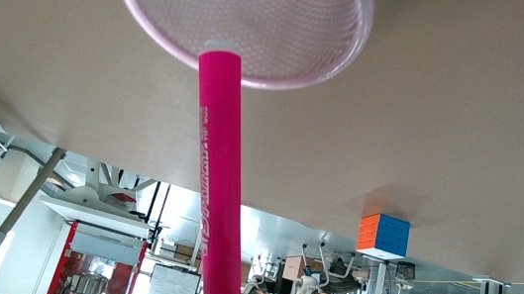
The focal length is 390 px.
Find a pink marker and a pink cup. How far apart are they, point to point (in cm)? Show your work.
Pink marker: pixel (219, 193), depth ≈ 13.2 cm
Pink cup: pixel (243, 9), depth ≈ 17.5 cm
Offset in the image plane ≈ 8.4 cm
Depth offset = 17.5 - 13.2 = 4.3 cm
Distance = √(offset in the image plane² + depth offset²) = √(8.4² + 4.3²) = 9.4 cm
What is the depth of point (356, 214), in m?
0.649
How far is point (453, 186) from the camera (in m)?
0.444
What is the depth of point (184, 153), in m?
0.570
